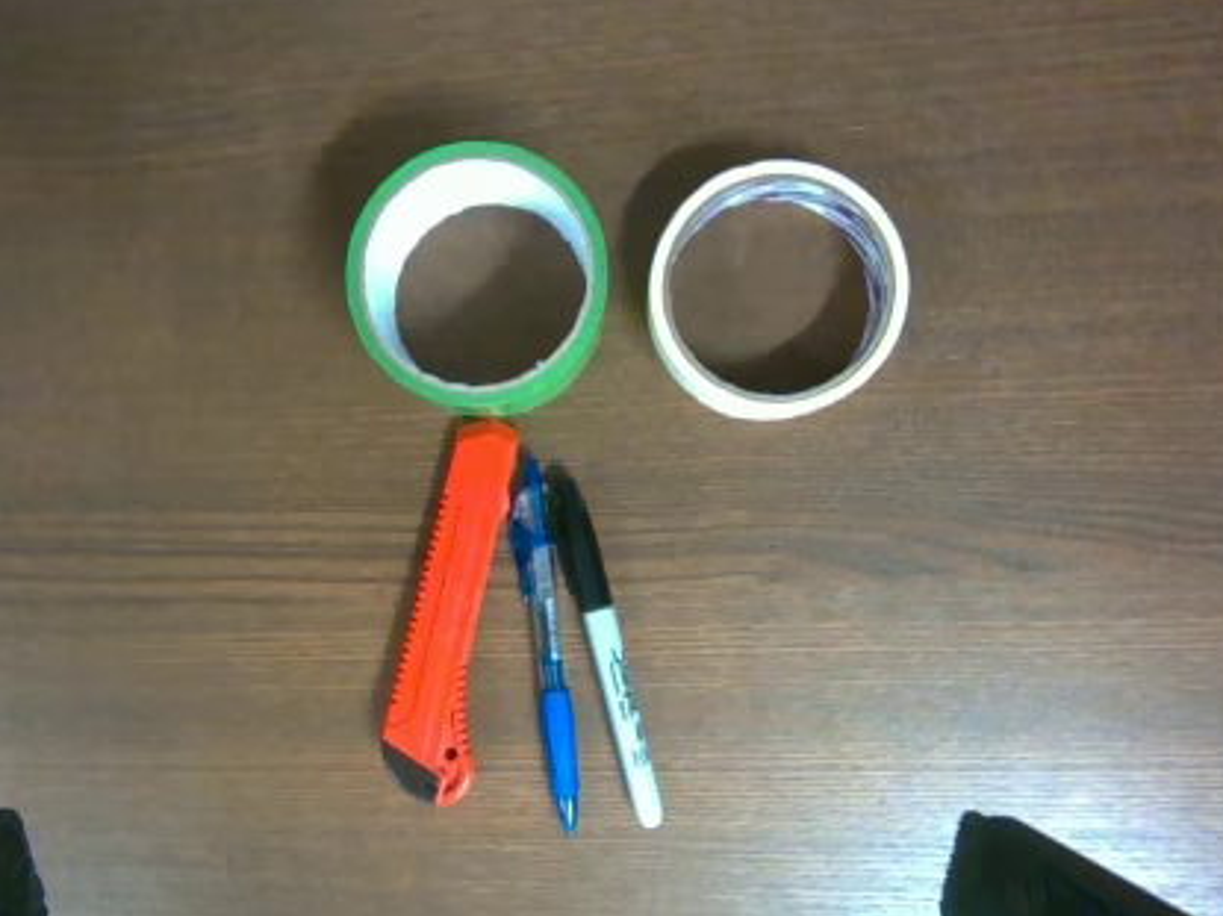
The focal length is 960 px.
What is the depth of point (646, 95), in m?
0.37
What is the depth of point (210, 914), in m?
0.39
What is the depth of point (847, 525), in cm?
36.6
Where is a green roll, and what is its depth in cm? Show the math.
Location: (467, 175)
Edges: (478, 142), (478, 413)
Span in pixels = 413 − 142 = 271 px
Actual span ≈ 9.2 cm
Distance from the camera = focal length × actual span ÷ span in pixels = 960 × 9.2 ÷ 271 = 32.6 cm
